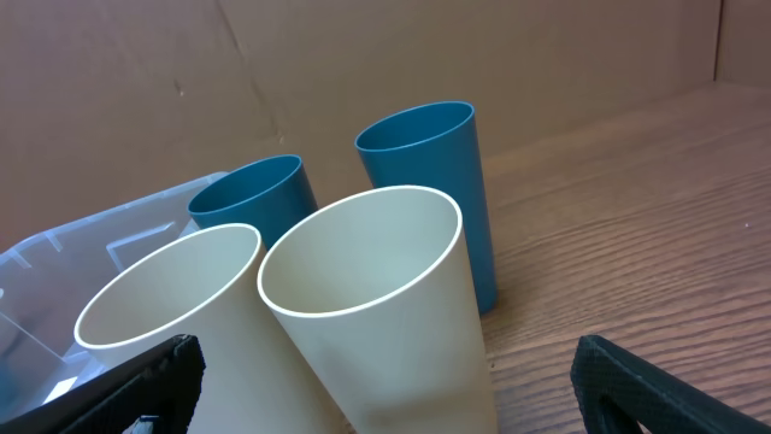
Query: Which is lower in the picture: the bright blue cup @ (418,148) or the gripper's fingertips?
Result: The gripper's fingertips.
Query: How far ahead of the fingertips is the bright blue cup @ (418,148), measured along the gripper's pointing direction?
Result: 7.0 inches.
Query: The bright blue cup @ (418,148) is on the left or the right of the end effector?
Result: Right.
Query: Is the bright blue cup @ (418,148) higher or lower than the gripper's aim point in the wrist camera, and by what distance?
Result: 0.2 inches up.
